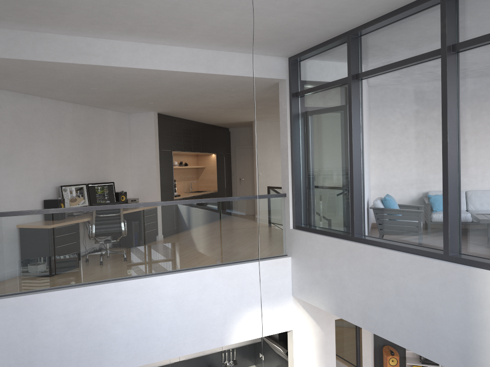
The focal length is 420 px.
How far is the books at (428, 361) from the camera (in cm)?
844.3
